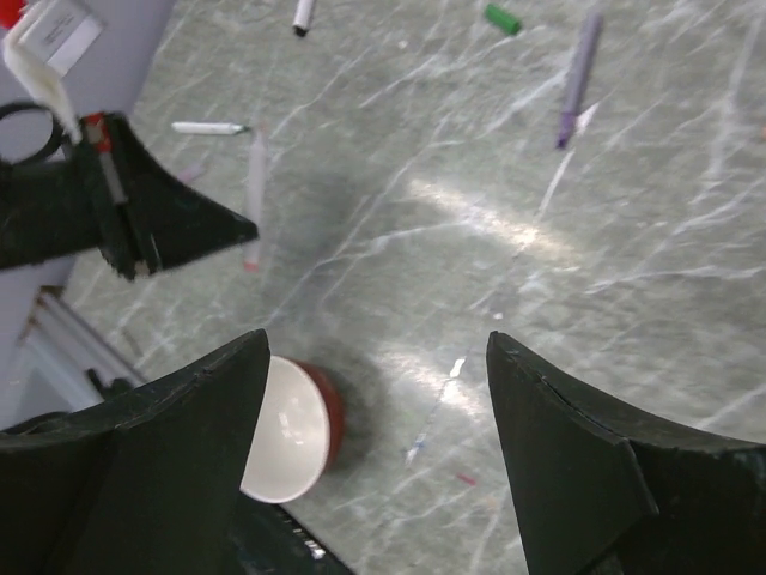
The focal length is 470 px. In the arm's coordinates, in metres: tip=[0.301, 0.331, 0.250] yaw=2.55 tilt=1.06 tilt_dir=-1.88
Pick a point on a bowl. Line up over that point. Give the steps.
Bowl: at (295, 436)
Going straight down, the gripper lands at: (524, 341)
Offset right in the image ≈ -0.201 m
Offset up in the image ≈ -0.086 m
Image right, in the arm's axes = (cos(yaw), sin(yaw)) = (cos(2.55), sin(2.55)) = (-0.830, 0.558)
Image up, in the arm's axes = (-sin(yaw), cos(yaw)) = (-0.558, -0.830)
Move = offset right × image right + offset up × image up = -0.201 × (-0.830, 0.558) + (-0.086) × (-0.558, -0.830) = (0.215, -0.041) m
Target = tip + move = (0.301, 0.331) + (0.215, -0.041) = (0.516, 0.290) m
Length of the move = √(0.215² + (-0.041)²) = 0.219 m
Lined up already (within 0.02 m)? 0.219 ≥ 0.02, so no
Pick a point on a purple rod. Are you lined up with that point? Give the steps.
Purple rod: at (578, 73)
Going straight down, the gripper lands at: (524, 341)
Offset right in the image ≈ 0.049 m
Offset up in the image ≈ 0.197 m
Image right, in the arm's axes = (cos(yaw), sin(yaw)) = (cos(2.55), sin(2.55)) = (-0.830, 0.558)
Image up, in the arm's axes = (-sin(yaw), cos(yaw)) = (-0.558, -0.830)
Move = offset right × image right + offset up × image up = 0.049 × (-0.830, 0.558) + 0.197 × (-0.558, -0.830) = (-0.151, -0.136) m
Target = tip + move = (0.301, 0.331) + (-0.151, -0.136) = (0.150, 0.195) m
Length of the move = √((-0.151)² + (-0.136)²) = 0.203 m
Lined up (within 0.02 m)? 0.203 ≥ 0.02, so no
